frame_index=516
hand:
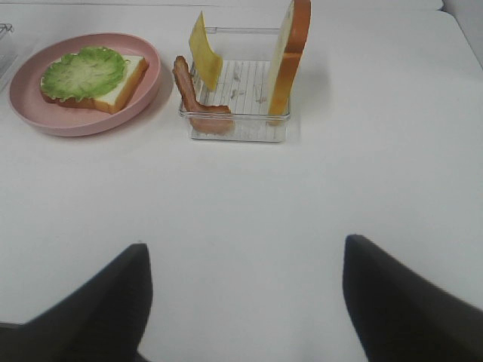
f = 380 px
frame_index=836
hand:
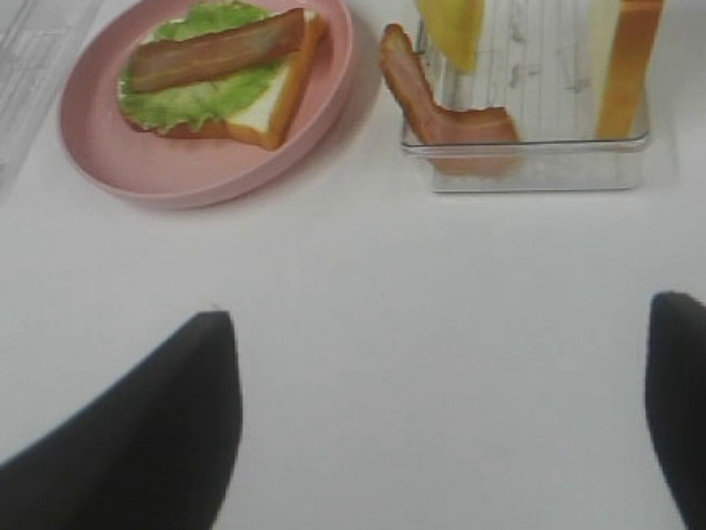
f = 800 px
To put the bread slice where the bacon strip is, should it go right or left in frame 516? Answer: right
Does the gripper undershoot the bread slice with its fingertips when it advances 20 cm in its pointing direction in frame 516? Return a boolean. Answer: true
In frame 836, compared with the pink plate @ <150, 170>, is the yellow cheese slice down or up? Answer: up
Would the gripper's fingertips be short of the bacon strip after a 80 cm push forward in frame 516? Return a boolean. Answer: false
